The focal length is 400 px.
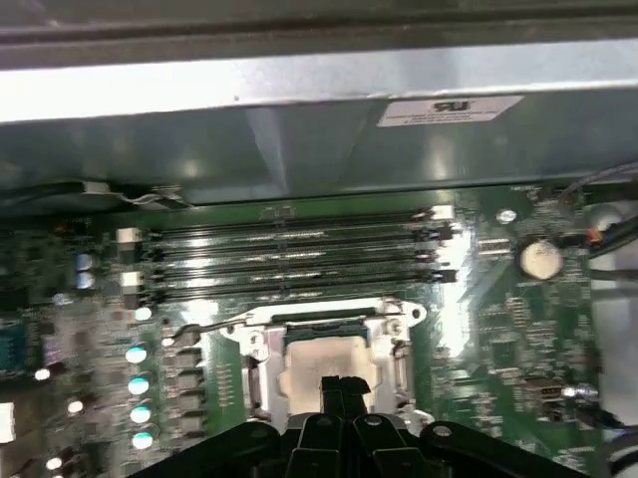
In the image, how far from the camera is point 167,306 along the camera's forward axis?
0.197m

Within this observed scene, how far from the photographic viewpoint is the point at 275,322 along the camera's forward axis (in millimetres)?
197

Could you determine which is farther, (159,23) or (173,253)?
(173,253)

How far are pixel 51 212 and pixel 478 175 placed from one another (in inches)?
7.95

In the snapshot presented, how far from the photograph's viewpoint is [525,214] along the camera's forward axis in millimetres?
206

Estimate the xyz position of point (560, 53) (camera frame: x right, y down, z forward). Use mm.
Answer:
(34, -27, 55)

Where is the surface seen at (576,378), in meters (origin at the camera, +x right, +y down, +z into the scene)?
(0.137, 0.071, 0.206)

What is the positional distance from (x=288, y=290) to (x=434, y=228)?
0.078 meters

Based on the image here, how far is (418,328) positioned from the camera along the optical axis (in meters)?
0.202

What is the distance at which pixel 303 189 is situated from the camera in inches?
7.21

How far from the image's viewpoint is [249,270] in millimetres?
199

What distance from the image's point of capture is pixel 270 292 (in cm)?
19.9

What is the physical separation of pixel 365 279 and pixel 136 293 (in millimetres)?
109

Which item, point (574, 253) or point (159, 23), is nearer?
point (159, 23)

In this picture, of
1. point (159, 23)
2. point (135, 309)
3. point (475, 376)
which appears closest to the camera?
point (159, 23)

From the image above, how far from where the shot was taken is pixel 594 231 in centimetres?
18.7

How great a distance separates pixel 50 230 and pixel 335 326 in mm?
151

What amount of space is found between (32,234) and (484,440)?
0.708ft

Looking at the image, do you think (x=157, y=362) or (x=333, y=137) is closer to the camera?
(x=333, y=137)

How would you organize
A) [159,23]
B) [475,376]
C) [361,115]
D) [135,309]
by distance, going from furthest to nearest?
[475,376]
[135,309]
[361,115]
[159,23]

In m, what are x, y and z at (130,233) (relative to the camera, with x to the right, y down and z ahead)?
(-0.085, -0.005, 0.180)

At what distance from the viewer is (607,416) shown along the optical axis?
19.3 cm

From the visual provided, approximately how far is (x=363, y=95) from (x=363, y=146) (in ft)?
0.225
